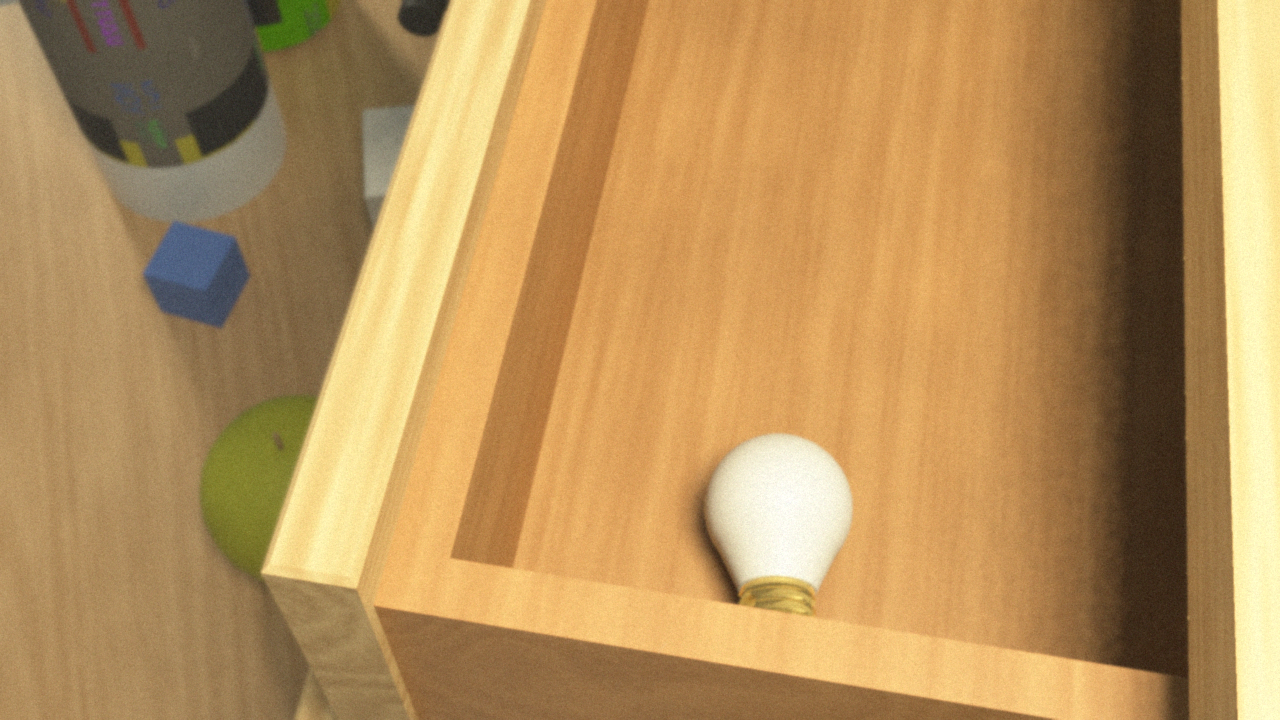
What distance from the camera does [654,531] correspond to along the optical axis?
0.25 metres

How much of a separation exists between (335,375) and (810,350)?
0.10 metres

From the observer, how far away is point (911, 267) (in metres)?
0.28

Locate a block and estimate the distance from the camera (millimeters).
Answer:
[197,274], 662 millimeters

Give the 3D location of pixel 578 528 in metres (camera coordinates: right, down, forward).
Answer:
(-0.010, 0.028, 0.254)

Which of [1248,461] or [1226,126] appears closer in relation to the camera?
[1248,461]

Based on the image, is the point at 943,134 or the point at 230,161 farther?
the point at 230,161

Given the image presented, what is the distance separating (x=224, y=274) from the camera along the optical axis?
671mm

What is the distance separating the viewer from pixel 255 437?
576 mm

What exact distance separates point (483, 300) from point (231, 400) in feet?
1.55

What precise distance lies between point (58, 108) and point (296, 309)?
0.18 meters

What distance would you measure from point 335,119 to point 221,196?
0.07 metres

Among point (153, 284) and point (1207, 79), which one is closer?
point (1207, 79)

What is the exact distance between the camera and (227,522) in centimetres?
57.2

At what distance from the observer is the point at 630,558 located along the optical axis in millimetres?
251

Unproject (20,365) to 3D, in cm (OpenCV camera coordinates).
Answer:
(-27.2, 0.2, 67.3)

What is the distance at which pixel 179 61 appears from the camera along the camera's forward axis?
24.89 inches

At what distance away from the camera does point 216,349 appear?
2.222 ft
